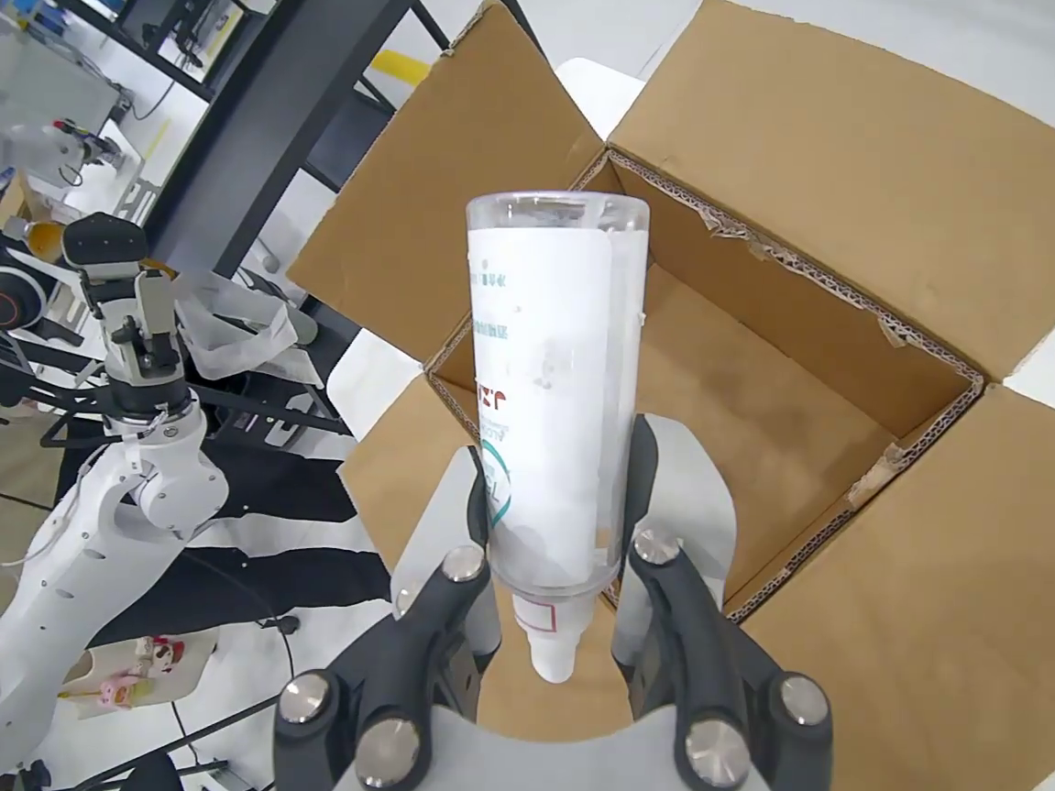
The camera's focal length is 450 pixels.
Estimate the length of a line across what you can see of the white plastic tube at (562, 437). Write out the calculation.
True span: about 3.6 cm
Endpoints: (480, 437), (629, 437)
Span in the image = 629 - 480 = 149 px
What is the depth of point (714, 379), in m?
0.428
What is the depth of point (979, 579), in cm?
19.7
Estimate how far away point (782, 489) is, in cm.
38.7
